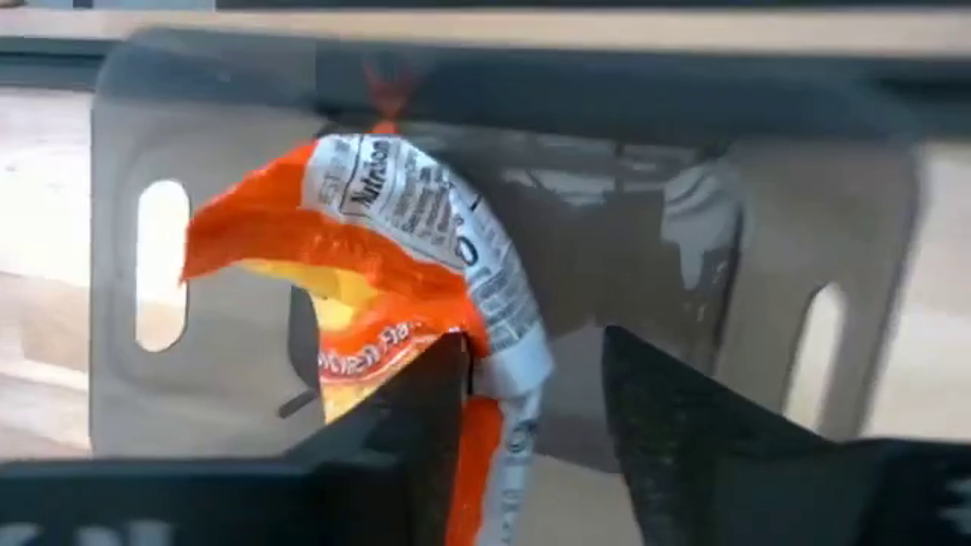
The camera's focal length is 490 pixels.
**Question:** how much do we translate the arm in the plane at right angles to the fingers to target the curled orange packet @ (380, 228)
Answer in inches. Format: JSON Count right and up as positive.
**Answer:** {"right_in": -1.3, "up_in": 1.0}

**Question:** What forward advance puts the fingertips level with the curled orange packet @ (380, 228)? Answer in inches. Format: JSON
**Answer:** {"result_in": 0.4}

